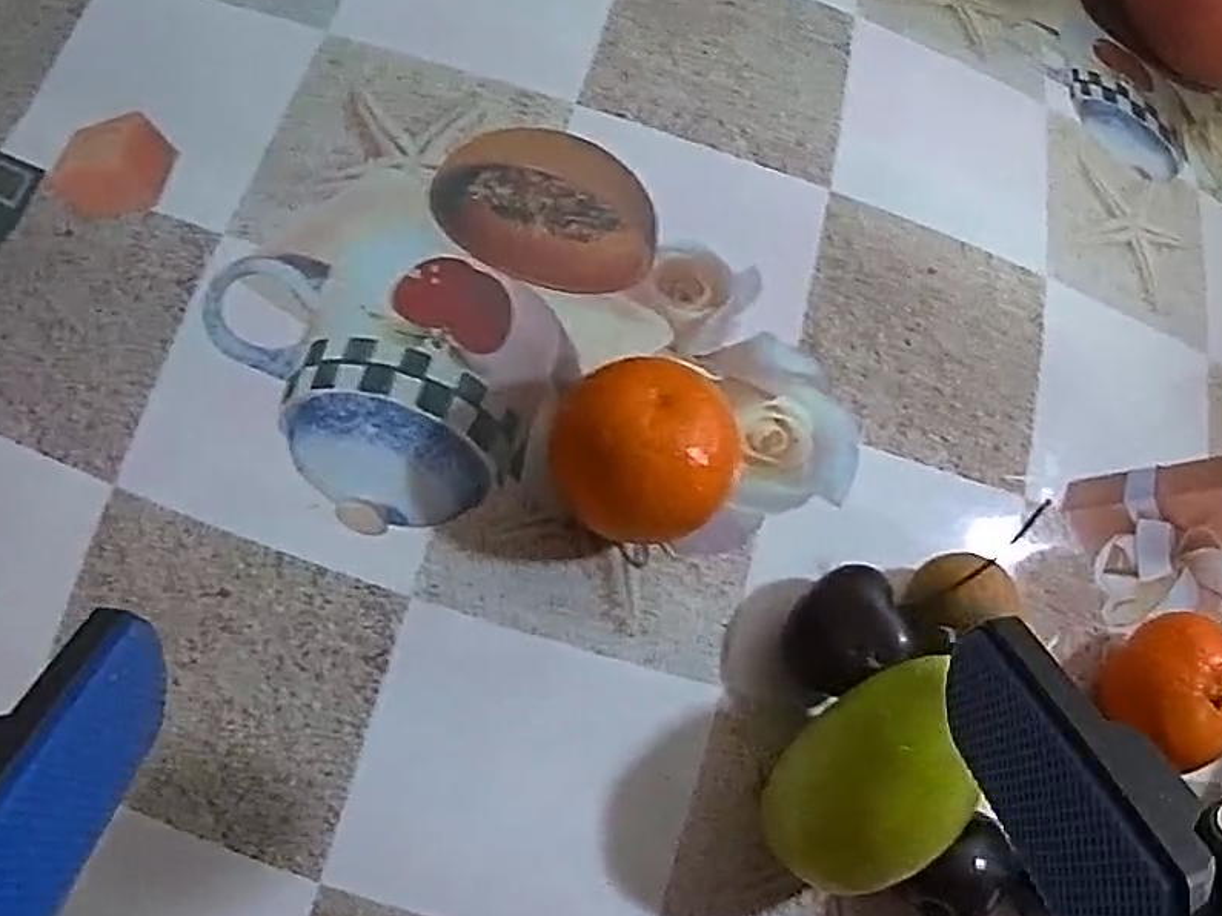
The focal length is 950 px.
measured depth of the green fruit at x=869, y=793 - 0.143 metres
depth at the orange at x=647, y=448 - 0.169 metres
width of the orange at x=647, y=448 in scene - 0.036 metres
